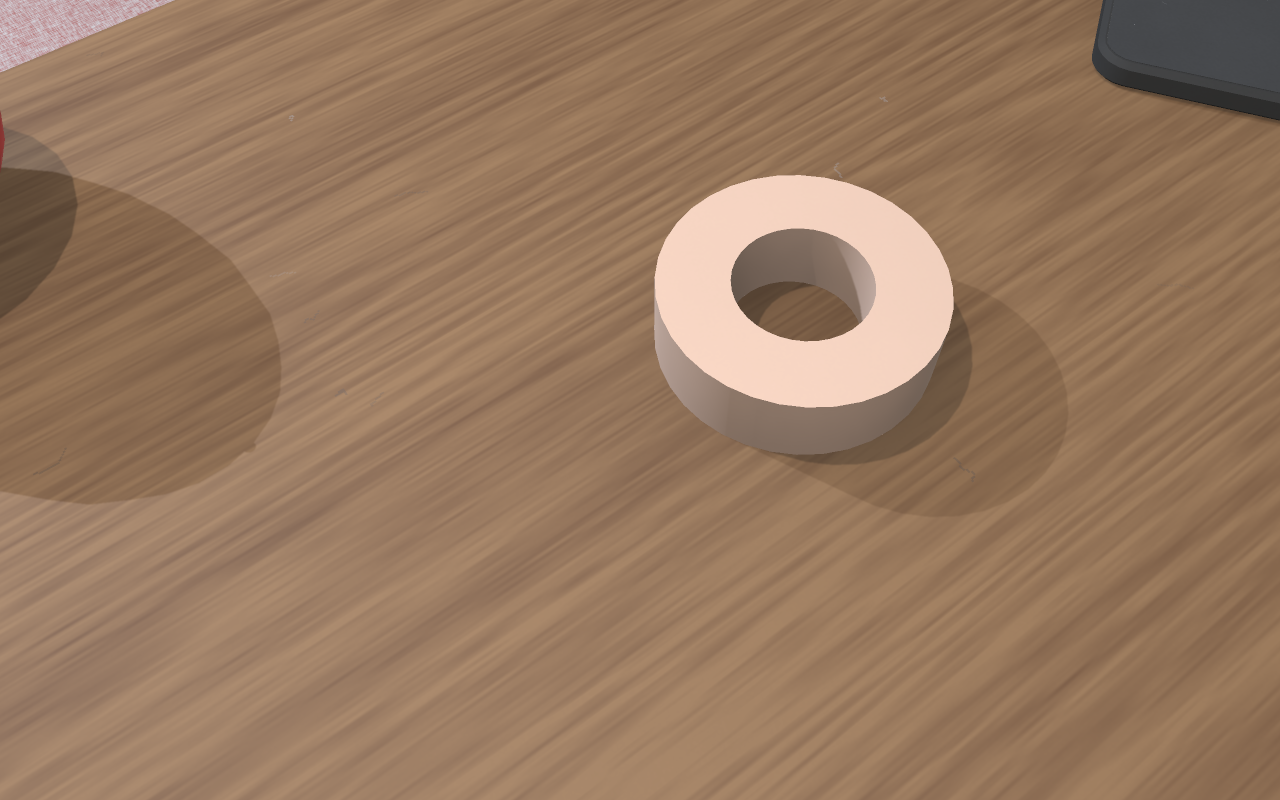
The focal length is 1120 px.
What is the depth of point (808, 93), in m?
0.309
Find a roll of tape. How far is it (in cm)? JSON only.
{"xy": [784, 374], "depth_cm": 23.5}
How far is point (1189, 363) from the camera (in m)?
0.259
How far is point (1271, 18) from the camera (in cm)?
31.3
